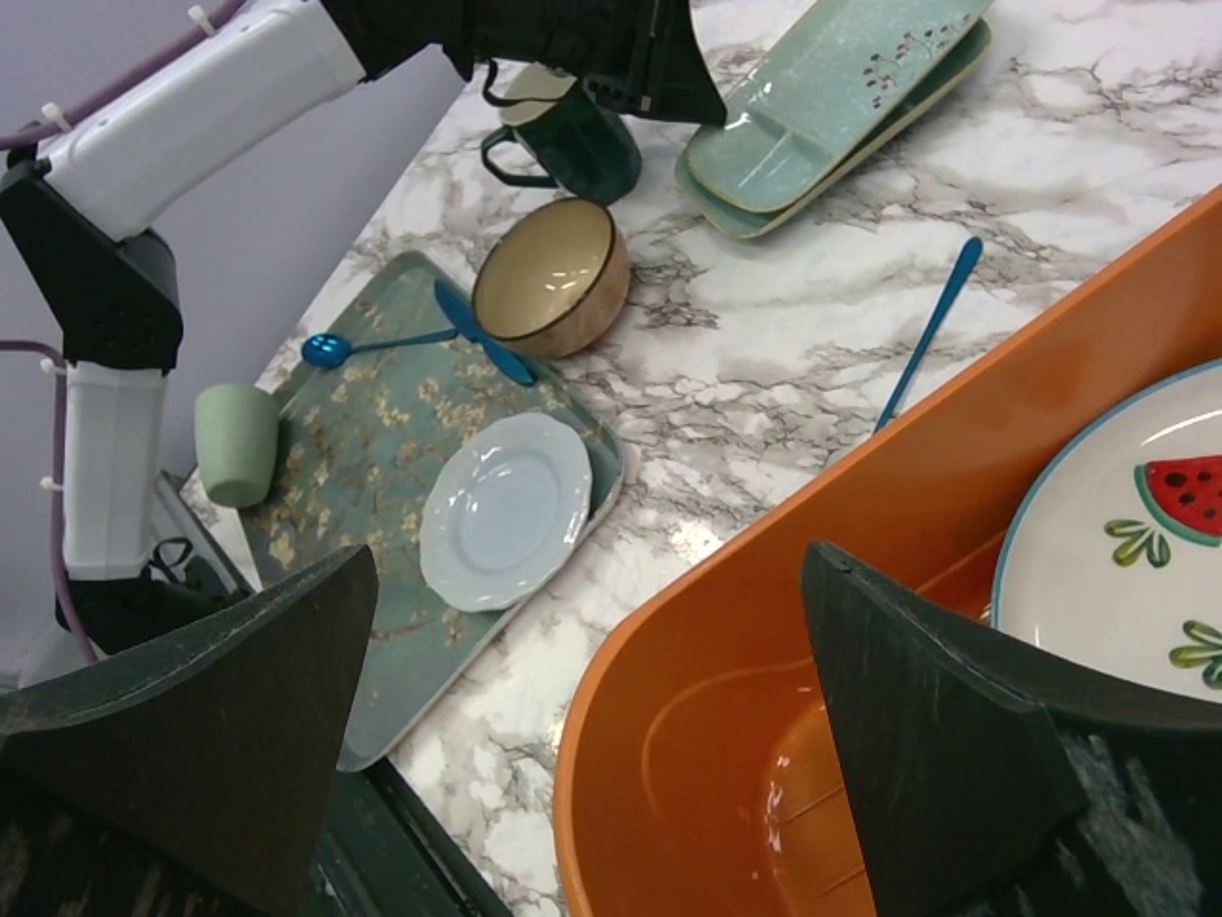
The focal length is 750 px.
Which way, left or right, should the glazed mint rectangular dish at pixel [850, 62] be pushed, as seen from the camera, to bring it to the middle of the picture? left
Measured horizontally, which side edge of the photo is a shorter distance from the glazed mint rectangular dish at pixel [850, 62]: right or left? right
